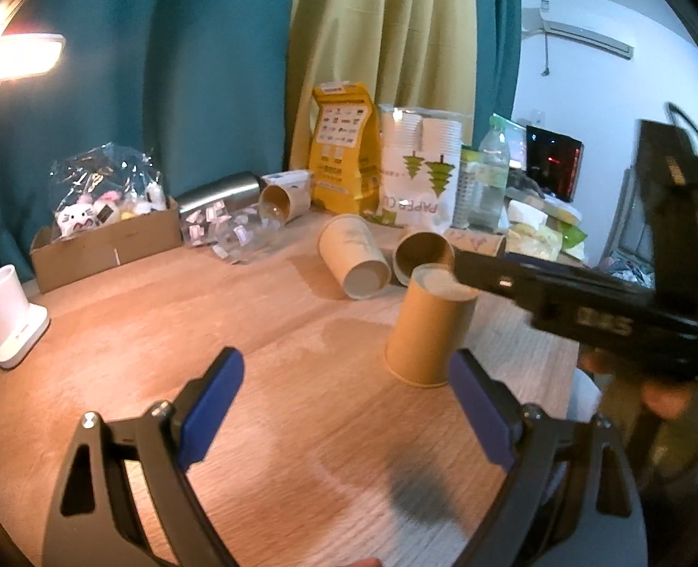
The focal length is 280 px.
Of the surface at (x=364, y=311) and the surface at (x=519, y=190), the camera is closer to the surface at (x=364, y=311).
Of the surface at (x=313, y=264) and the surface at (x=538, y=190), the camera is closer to the surface at (x=313, y=264).
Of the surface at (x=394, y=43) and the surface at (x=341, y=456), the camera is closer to the surface at (x=341, y=456).
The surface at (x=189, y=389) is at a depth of 80 millimeters.
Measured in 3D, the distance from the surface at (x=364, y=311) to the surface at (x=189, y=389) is 218 millimeters.
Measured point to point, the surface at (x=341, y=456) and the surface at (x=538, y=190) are 608 millimeters apart.
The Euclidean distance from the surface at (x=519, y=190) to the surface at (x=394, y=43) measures 476 millimeters.
